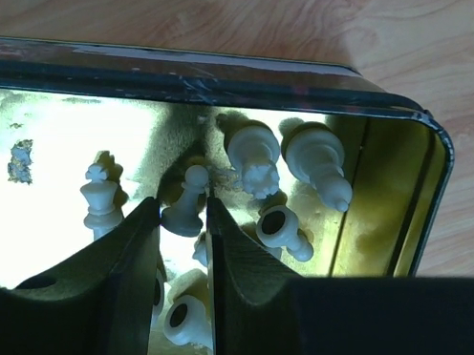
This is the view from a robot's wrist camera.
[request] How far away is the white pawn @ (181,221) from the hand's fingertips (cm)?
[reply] 0.5
